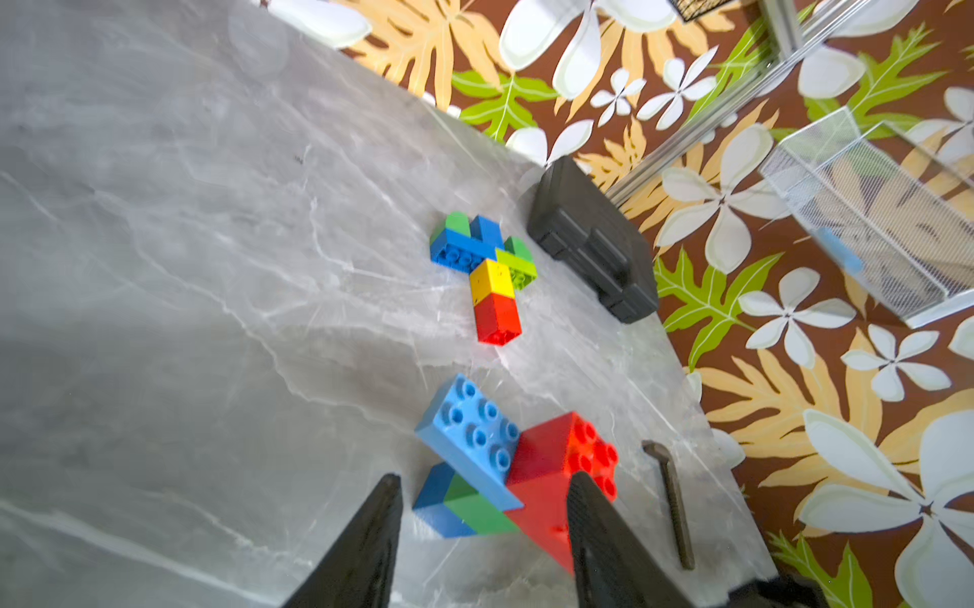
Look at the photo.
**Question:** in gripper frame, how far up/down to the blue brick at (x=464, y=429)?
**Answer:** Down by 41 millimeters.

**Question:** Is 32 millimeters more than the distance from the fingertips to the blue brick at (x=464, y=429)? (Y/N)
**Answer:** N.

